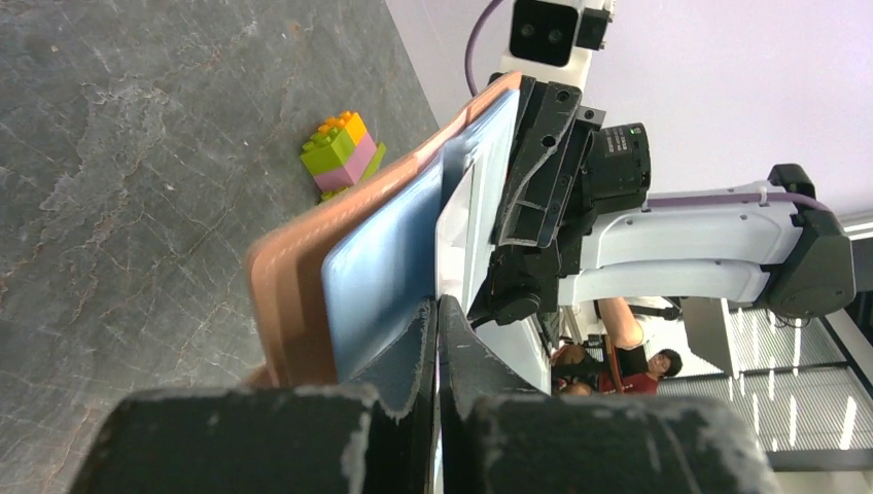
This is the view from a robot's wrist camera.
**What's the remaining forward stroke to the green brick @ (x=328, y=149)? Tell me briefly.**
About 19.7 cm.

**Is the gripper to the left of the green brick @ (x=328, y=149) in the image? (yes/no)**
No.

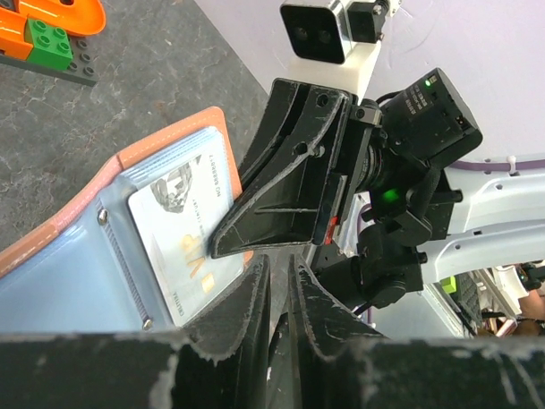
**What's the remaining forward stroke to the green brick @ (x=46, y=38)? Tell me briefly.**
About 24.4 cm.

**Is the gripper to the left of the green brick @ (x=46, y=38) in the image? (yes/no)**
No.

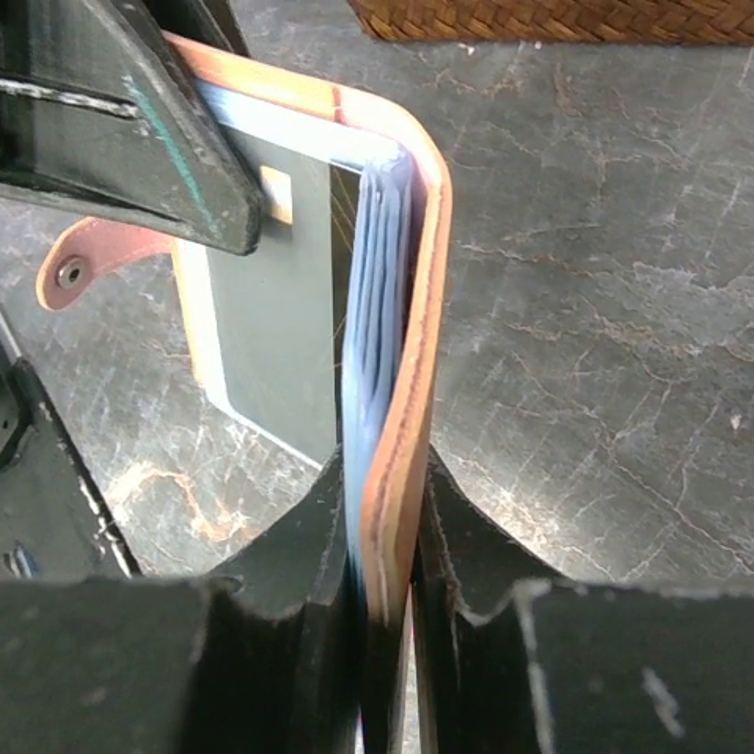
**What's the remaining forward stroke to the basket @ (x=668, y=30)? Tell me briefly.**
About 15.3 cm.

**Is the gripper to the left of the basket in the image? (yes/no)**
Yes.

